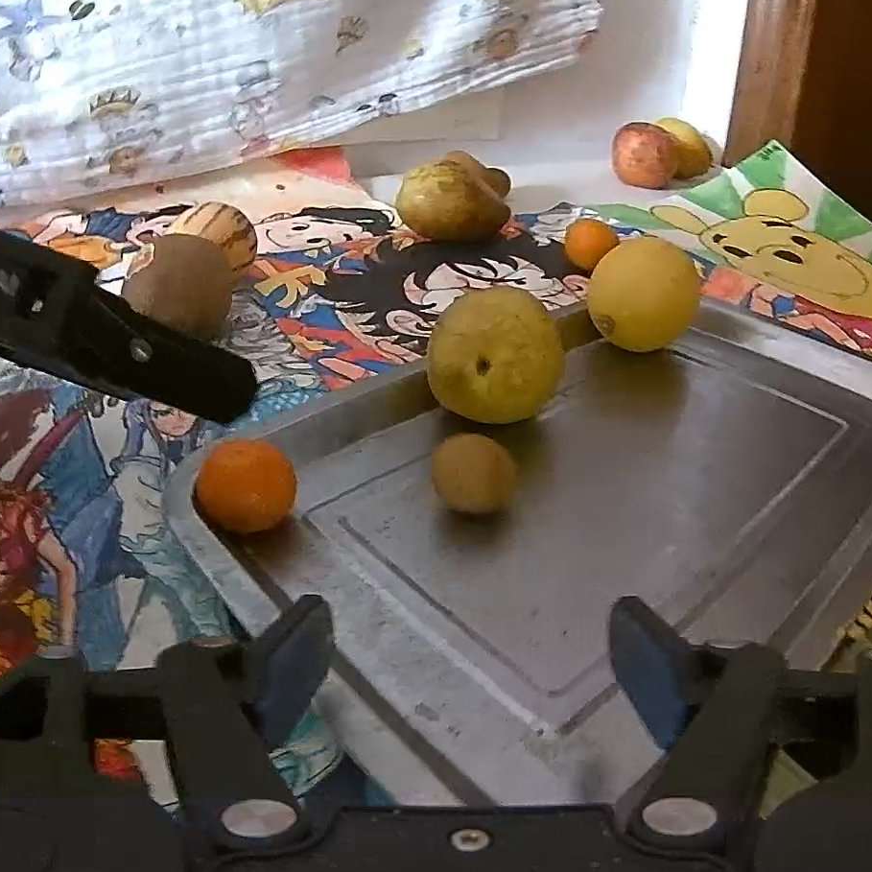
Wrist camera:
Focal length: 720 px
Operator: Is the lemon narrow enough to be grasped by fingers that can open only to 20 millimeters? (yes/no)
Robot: No
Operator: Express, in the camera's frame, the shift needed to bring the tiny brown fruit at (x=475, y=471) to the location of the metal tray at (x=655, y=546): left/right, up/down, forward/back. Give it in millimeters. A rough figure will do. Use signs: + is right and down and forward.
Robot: [+59, +25, -3]
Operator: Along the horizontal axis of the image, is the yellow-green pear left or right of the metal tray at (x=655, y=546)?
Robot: left
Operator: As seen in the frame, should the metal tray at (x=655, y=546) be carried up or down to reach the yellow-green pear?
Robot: up
